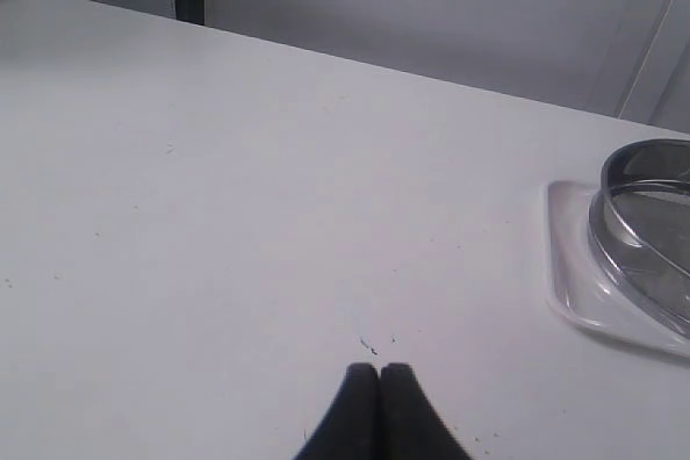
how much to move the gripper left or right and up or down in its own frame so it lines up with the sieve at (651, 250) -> right 0.182 meters, down 0.059 meters
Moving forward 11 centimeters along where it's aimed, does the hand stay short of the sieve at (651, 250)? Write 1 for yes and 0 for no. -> 1
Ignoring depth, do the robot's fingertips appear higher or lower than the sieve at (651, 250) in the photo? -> lower
